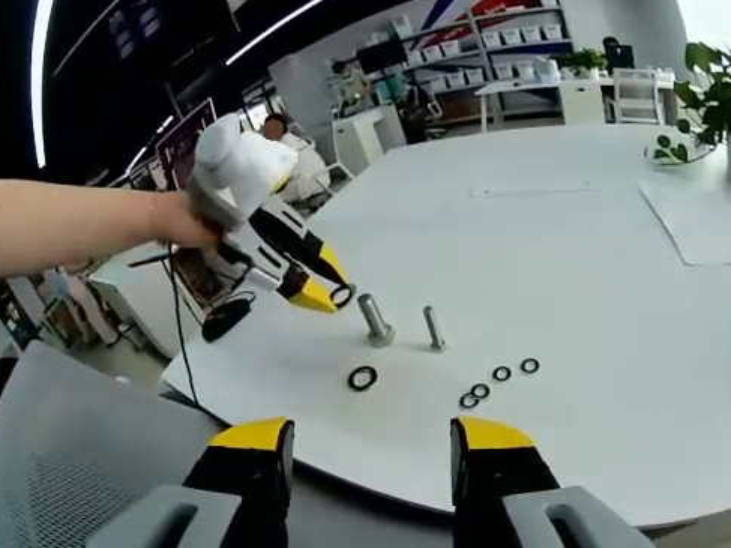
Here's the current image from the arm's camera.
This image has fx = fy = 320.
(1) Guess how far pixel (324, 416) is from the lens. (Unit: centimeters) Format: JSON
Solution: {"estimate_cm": 31.9}
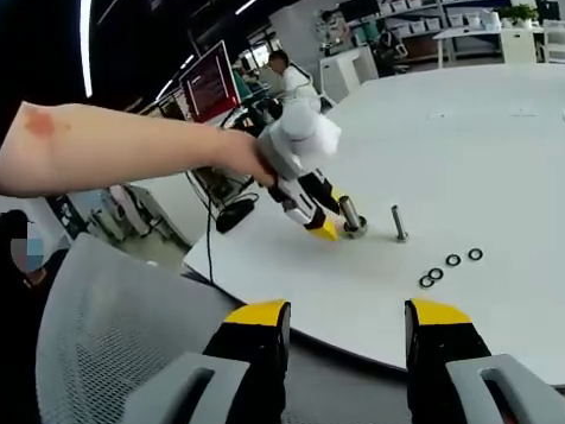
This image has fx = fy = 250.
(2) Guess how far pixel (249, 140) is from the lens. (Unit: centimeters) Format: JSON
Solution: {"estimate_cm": 29.1}
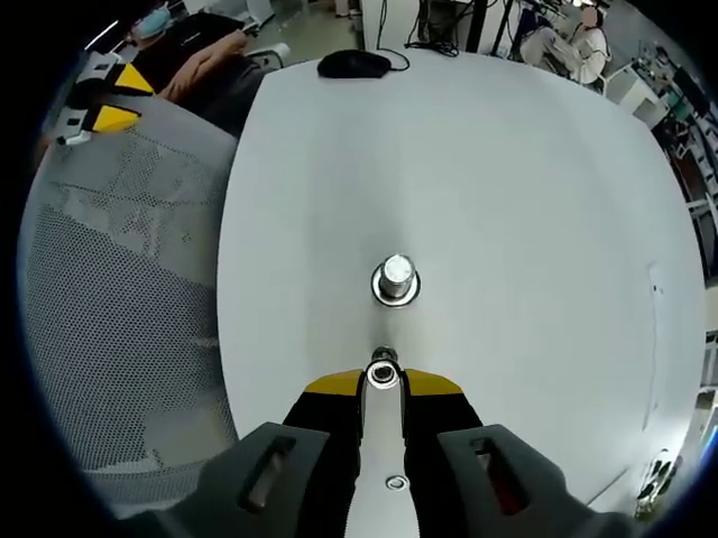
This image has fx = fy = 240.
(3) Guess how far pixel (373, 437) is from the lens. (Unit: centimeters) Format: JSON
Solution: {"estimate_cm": 16.4}
